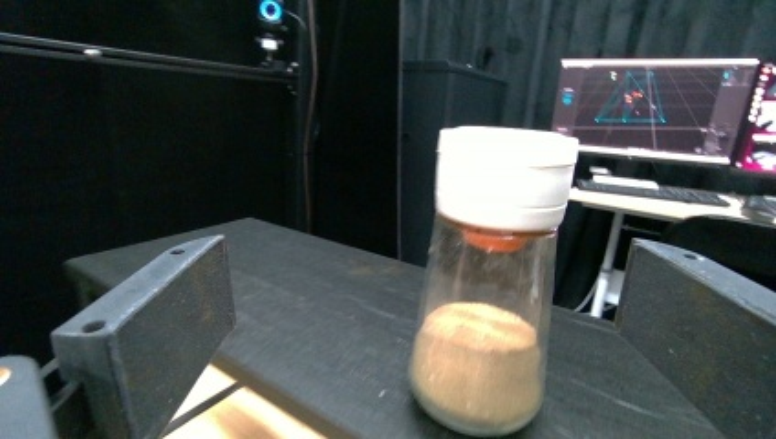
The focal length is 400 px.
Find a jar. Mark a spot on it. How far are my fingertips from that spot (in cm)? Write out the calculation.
Where the fingertips would meet: at (418, 249), depth ≈ 11.2 cm
Jar: at (506, 167), depth ≈ 14.3 cm
Forward = object depth - fingertip depth = 14.3 - 11.2 = 3.1 cm
Right of the fingertips ≈ 3.4 cm
Down from the fingertips ≈ -2.7 cm
Straight-line distance = √(forward² + right² + down²) = √(3.1² + 3.4² + (-2.7)²) = 5.3 cm
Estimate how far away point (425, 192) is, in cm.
149.6
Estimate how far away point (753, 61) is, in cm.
119.1
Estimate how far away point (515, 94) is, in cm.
175.3
